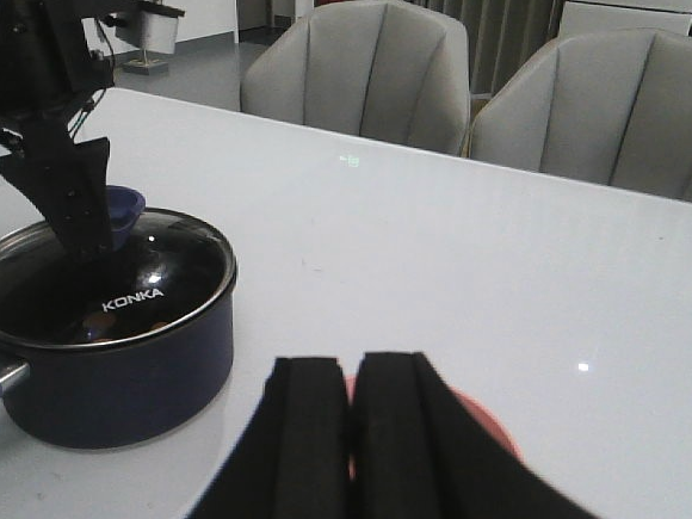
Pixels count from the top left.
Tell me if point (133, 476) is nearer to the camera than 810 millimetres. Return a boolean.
True
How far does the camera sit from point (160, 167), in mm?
796
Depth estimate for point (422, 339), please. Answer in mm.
500
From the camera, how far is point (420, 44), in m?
1.141
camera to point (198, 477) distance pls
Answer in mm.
370
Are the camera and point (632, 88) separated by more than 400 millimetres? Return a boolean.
True
